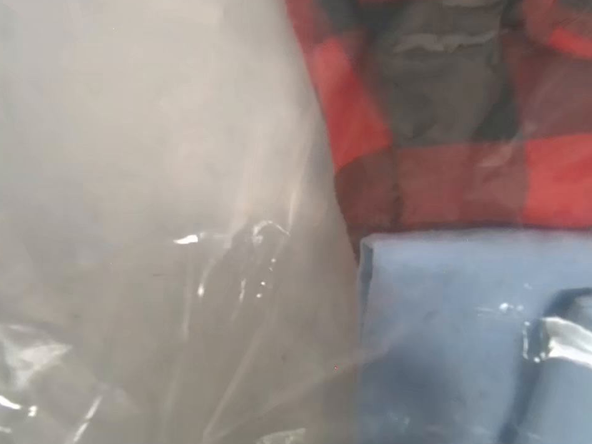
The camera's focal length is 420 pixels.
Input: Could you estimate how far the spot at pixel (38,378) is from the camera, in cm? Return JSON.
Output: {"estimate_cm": 11.6}
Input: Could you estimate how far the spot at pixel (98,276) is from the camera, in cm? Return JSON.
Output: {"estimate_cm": 12.2}
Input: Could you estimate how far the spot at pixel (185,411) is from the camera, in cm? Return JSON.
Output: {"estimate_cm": 11.6}
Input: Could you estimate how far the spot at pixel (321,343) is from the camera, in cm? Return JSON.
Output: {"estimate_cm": 12.1}
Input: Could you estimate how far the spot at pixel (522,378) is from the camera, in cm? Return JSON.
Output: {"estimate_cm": 10.7}
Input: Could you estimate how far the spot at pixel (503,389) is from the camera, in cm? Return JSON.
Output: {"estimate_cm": 10.8}
